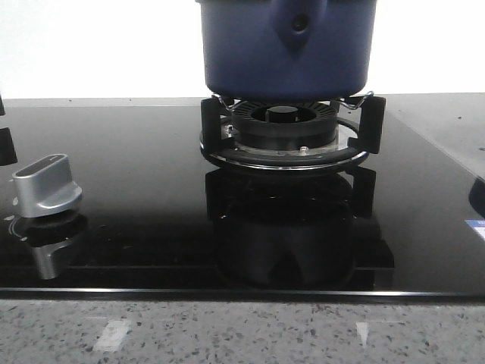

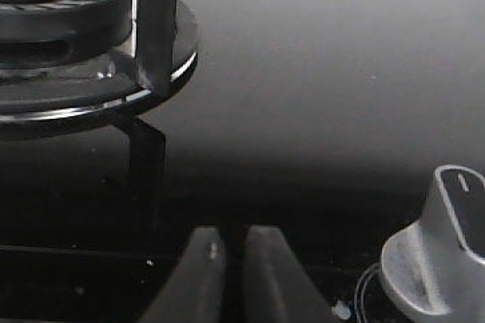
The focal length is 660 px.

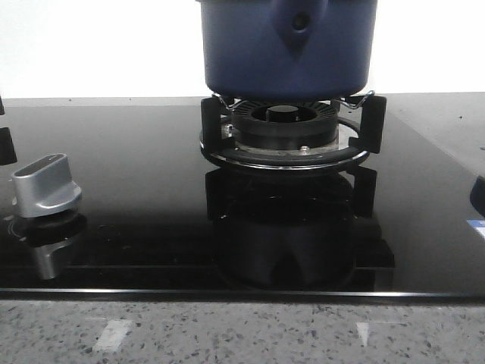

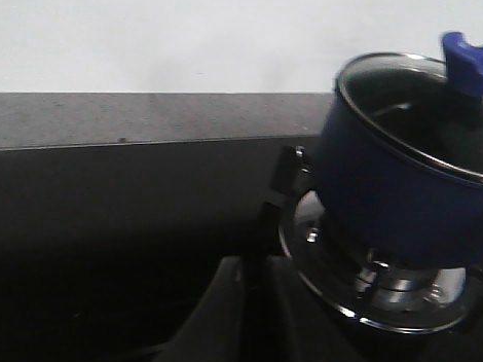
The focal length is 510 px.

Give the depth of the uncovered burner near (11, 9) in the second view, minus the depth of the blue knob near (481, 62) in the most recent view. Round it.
-5 cm.
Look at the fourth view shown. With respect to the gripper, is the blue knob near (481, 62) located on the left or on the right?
Right.
